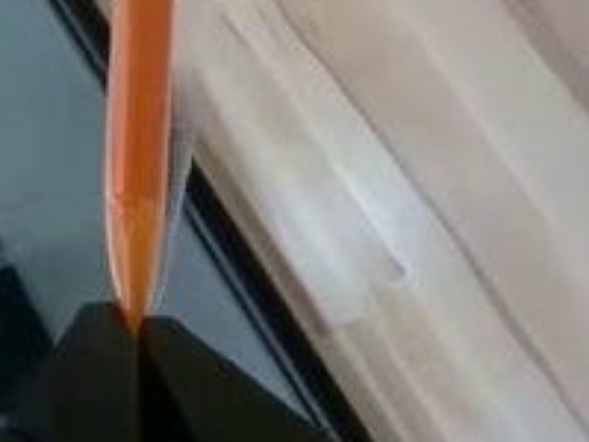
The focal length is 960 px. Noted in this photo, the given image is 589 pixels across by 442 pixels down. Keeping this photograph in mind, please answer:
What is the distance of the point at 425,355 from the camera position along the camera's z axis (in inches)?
20.23

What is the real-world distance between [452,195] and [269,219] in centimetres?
12.7

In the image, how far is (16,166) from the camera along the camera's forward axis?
8.448ft

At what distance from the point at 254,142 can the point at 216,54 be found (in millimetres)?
53

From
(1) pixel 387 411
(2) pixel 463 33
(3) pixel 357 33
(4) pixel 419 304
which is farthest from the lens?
(1) pixel 387 411

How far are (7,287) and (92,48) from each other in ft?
7.619

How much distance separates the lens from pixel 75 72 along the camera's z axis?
7.234ft

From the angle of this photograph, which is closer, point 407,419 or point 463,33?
point 463,33

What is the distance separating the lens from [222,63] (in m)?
0.533

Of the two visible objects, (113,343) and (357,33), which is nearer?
(113,343)

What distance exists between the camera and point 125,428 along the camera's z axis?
0.247 feet

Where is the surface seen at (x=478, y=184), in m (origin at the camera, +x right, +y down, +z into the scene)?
(0.077, -0.017, 0.449)

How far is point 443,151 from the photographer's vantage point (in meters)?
0.456

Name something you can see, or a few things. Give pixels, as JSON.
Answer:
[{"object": "thin orange stick", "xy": [145, 1]}]

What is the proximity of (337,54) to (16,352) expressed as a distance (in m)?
2.441

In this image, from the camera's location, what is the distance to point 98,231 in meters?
2.398

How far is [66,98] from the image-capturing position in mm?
2270

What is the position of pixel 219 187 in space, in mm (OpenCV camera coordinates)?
(-46, -20, 577)
